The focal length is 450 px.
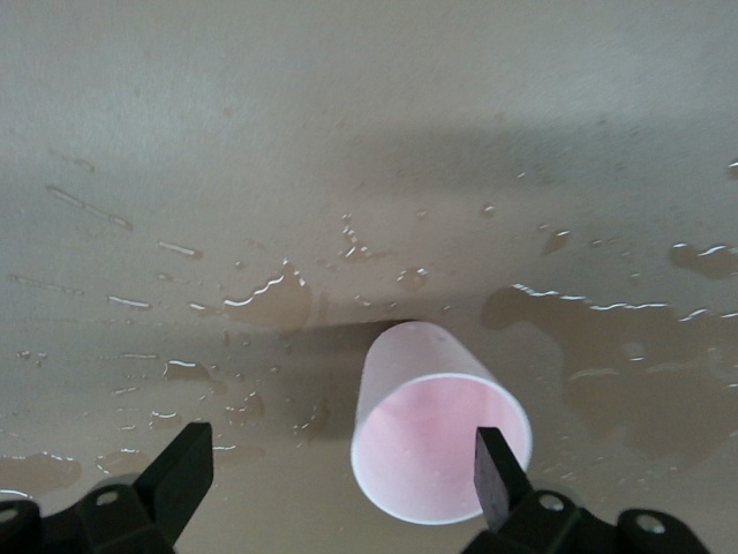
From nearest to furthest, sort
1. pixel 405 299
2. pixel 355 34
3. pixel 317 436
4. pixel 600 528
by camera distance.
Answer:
pixel 600 528
pixel 355 34
pixel 405 299
pixel 317 436

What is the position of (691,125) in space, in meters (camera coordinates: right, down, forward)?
(0.171, -0.084, 0.237)

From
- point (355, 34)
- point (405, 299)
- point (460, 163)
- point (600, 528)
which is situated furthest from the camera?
point (405, 299)

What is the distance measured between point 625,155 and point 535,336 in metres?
0.113

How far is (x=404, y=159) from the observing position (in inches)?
9.21

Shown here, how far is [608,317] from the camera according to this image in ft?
0.884

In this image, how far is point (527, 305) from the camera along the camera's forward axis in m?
0.264

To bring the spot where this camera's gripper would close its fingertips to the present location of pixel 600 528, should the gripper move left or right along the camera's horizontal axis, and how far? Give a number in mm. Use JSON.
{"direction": "right", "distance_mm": 63}

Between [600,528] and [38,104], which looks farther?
[38,104]

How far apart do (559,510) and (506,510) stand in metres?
0.016

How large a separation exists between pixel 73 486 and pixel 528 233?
1.061ft

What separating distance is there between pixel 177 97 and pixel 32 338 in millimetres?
161

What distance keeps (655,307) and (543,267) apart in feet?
0.257

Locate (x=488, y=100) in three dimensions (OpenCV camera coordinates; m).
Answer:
(0.059, -0.092, 0.227)

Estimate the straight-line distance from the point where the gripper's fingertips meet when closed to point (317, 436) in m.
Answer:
0.127

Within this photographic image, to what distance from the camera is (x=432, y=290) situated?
0.845 ft

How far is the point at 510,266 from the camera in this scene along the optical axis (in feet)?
0.839

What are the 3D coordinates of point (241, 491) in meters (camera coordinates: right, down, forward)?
(-0.087, 0.138, 0.293)

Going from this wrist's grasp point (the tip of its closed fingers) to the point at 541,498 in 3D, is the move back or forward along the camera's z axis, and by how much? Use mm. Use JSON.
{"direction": "back", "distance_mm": 58}

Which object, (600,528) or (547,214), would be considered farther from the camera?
(547,214)

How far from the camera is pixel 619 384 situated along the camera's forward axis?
0.285 m

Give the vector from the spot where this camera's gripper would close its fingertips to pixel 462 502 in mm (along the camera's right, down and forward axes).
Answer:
(54, 44, 49)

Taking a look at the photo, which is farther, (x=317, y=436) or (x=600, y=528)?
(x=317, y=436)

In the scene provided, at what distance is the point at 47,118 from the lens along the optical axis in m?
0.218

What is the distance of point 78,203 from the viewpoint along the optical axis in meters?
0.231

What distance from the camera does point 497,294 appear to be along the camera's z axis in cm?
26.1

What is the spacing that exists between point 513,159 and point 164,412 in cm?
25.1
